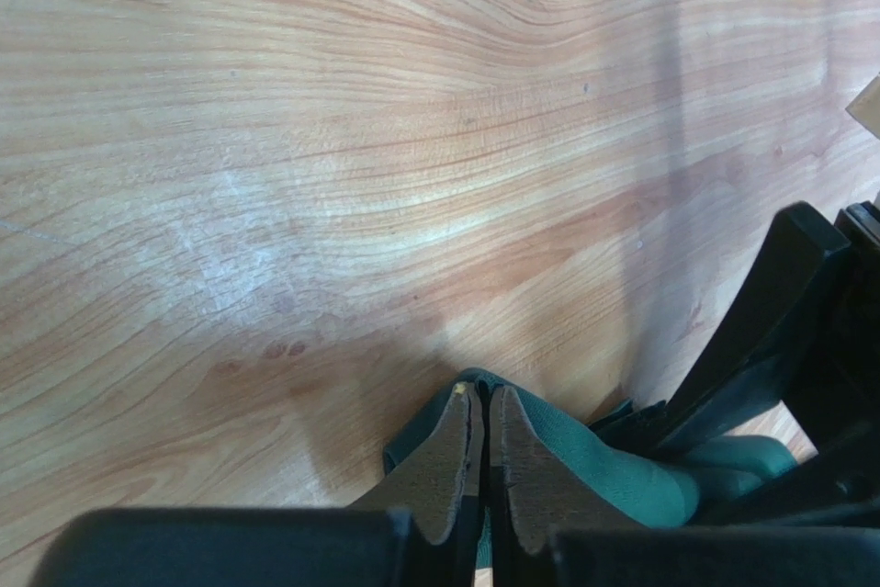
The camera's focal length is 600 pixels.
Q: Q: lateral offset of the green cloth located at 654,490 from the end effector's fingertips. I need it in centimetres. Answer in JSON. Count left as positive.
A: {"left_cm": -5.5}
